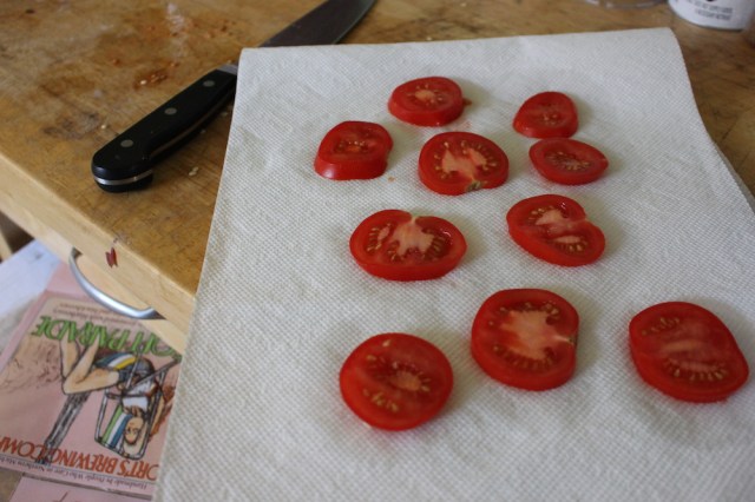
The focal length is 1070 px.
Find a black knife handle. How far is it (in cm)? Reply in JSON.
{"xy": [162, 132], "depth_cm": 61.6}
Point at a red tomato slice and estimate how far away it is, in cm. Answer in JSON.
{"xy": [687, 352], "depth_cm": 50.1}
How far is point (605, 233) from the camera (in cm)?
56.3
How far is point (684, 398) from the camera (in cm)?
49.1
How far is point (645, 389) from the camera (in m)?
0.497
